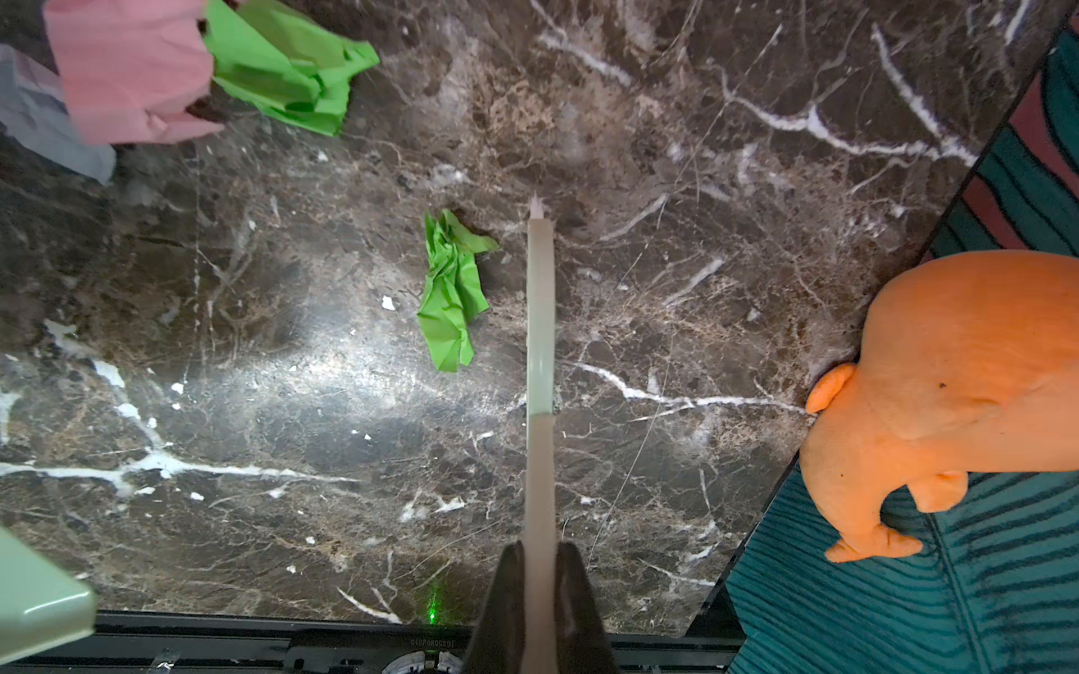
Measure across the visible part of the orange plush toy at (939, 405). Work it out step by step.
Real size: about 16.3 cm
Endpoints: (939, 259), (939, 511)
Apparent size = 511 - 259 = 252 px
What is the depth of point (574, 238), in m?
0.21
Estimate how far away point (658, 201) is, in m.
0.21
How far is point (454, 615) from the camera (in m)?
0.29
